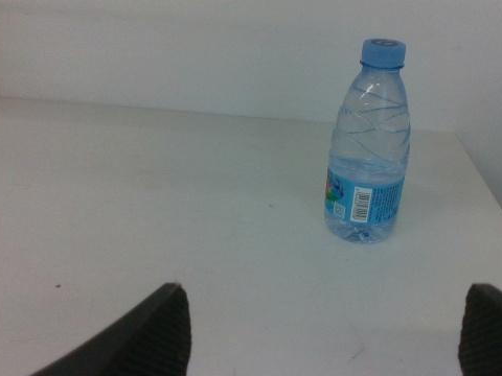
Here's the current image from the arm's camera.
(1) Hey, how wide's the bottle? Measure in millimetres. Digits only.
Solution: 63
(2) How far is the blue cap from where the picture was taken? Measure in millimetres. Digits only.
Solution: 348
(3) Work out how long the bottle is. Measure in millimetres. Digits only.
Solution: 167
